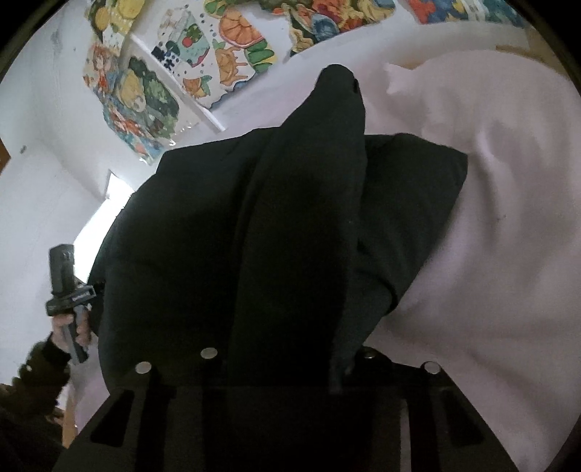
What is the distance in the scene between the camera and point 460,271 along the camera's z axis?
8.5 cm

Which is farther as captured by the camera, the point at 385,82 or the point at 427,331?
the point at 385,82

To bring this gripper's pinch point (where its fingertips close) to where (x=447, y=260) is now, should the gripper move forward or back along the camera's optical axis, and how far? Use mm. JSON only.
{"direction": "back", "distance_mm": 37}

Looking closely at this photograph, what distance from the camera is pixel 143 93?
467 mm

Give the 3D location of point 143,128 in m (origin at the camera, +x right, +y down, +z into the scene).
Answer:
(-0.540, -0.466, 0.619)

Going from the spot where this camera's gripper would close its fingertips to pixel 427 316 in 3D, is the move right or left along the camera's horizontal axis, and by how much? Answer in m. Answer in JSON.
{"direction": "right", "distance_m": 0.068}

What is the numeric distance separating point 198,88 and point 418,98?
1.706 ft

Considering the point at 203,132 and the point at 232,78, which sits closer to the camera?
the point at 232,78

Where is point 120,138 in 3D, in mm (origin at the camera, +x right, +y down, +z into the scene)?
(-772, -526, 720)

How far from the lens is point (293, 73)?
34.7 cm

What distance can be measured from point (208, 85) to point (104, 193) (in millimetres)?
1781

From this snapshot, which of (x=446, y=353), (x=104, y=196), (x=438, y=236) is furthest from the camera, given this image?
(x=104, y=196)

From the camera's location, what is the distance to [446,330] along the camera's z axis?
8.1cm

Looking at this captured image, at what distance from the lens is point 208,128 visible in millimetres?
558

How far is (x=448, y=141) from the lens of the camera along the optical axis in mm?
109

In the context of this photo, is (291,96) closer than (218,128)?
Yes

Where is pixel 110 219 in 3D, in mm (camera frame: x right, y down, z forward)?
(-1595, -295, 1540)

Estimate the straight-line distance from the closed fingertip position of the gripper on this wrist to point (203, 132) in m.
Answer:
0.655

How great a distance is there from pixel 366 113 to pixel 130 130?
0.915m

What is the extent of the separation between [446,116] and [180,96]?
63.8cm

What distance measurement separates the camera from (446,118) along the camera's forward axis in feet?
0.378

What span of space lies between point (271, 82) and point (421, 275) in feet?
1.575

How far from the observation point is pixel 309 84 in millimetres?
360

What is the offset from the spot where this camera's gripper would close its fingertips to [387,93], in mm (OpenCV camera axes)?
(116, -221, 63)

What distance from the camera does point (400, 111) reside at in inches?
6.62

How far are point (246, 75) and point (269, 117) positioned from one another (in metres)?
0.160

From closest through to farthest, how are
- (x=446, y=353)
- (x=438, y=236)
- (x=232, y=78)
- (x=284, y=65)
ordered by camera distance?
(x=446, y=353), (x=438, y=236), (x=284, y=65), (x=232, y=78)
